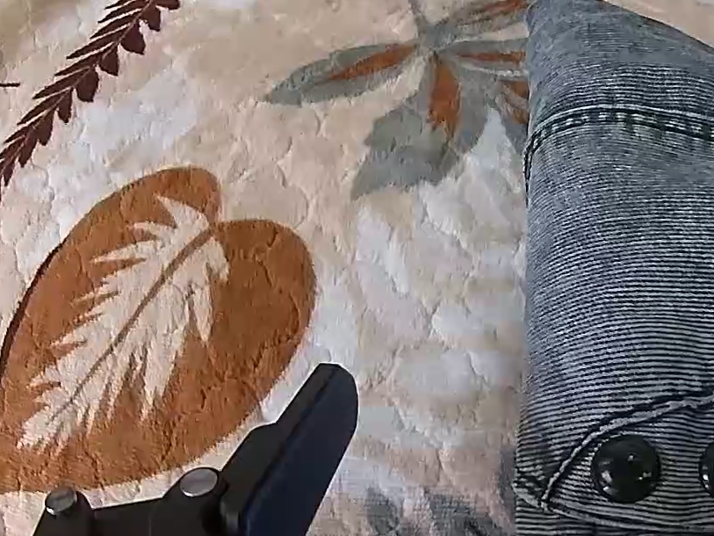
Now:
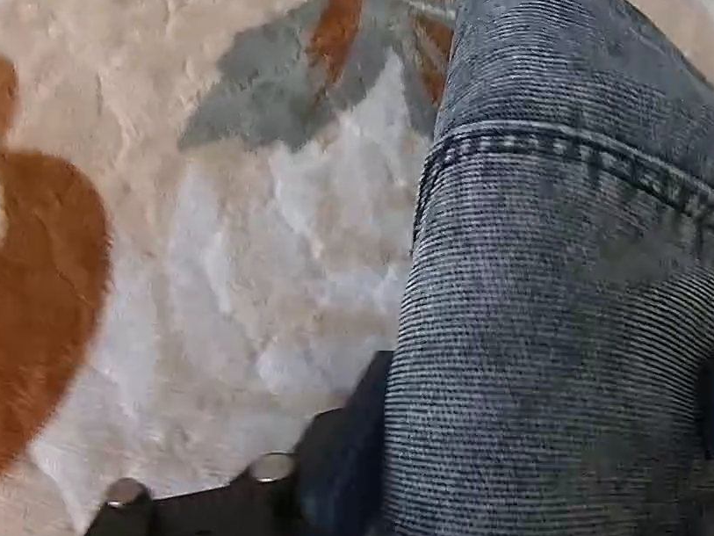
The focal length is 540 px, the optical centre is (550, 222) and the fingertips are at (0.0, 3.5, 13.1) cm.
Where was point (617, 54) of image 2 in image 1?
[635, 50]
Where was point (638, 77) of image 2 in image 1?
[650, 62]
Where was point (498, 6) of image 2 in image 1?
[547, 47]
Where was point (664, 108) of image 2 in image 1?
[675, 77]
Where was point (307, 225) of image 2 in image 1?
[454, 228]
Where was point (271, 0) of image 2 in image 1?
[392, 95]
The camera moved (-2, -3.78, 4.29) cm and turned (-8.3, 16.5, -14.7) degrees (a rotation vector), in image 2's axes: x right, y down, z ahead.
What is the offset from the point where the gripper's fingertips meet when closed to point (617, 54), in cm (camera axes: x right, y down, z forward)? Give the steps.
Match in image 1: (635, 50)
Lens distortion: small
Corrected for the turn = (635, 50) rotated by (8.3, -16.5, 14.7) degrees = (533, -28)
Shift in x = 533 - 617 = -84 px
Pixels from centre = 533 - 550 = -17 px
Depth = (focal length * move right - pixels from centre * move ahead) / shift = (540 * (-2) - (-17) * 4.29) / (-84) = (-1080 - (-72.93)) / (-84) = -1007.07 / (-84) = 12.0 cm
Right of the camera: about 1.6 cm
Down from the camera: about -3.9 cm
Offset = (right, down, depth) - fingertips = (1.6, -3.9, 12.0) - (0.0, 3.5, 13.1) = (1.6, -7.4, -1.1) cm
Between the fingers? no
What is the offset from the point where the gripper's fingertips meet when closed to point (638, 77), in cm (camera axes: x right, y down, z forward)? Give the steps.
Match in image 1: (650, 62)
Lens distortion: small
Corrected for the turn = (650, 62) rotated by (8.3, -16.5, 14.7) degrees = (544, -10)
Shift in x = 544 - 638 = -94 px
Pixels from centre = 544 - 550 = -6 px
Depth = (focal length * move right - pixels from centre * move ahead) / shift = (540 * (-2) - (-6) * 4.29) / (-94) = (-1080 - (-25.74)) / (-94) = -1054.26 / (-94) = 11.2 cm
Right of the camera = (x - centre x) * depth / focal length = (638 - 550) * 11.2 / 540 = 1.8 cm
Down from the camera = (y - centre y) * depth / focal length = (77 - 222) * 11.2 / 540 = -3.0 cm
Offset = (right, down, depth) - fingertips = (1.8, -3.0, 11.2) - (0.0, 3.5, 13.1) = (1.8, -6.5, -1.9) cm
Between the fingers? no
